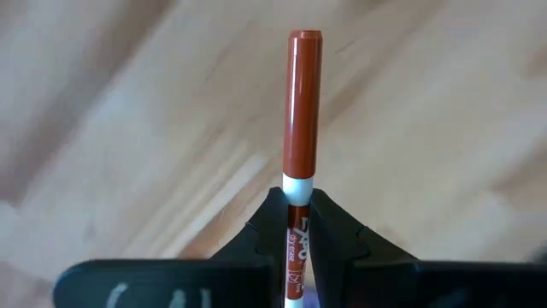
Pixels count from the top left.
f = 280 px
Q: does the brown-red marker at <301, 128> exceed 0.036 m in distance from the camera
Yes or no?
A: yes
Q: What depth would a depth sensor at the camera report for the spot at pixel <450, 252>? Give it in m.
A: Close to 0.215 m.
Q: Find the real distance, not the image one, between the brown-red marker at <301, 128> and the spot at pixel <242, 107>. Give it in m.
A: About 0.069 m apart.
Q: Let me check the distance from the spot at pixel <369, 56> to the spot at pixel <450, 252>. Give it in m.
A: Estimated: 0.170 m.
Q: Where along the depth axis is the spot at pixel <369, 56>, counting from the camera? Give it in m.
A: Roughly 0.145 m from the viewpoint.
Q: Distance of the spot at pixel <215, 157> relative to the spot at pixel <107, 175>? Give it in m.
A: About 0.062 m, straight-line.
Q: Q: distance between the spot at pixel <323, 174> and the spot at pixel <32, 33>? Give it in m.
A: 0.161 m or so.
